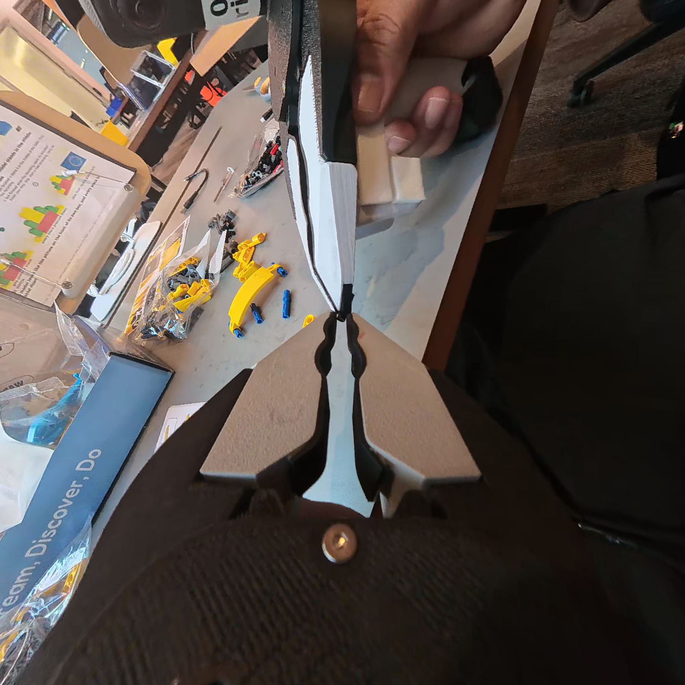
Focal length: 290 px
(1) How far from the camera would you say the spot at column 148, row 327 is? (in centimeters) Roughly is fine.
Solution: 32
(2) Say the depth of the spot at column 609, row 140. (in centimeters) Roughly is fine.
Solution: 82
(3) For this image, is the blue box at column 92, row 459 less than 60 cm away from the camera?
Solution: Yes
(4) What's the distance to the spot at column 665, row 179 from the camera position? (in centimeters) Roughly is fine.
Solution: 20
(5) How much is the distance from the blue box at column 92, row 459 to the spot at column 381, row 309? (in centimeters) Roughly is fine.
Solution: 28
